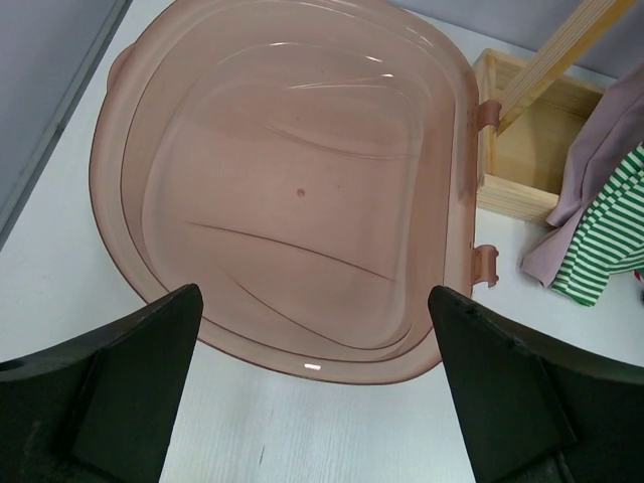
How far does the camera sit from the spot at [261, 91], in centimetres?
49.5

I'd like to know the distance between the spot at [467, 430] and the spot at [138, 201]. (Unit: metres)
0.337

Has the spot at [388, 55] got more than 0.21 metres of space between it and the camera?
yes

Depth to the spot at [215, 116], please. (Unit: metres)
0.473

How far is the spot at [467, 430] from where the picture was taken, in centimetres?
11.5

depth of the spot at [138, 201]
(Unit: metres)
0.358

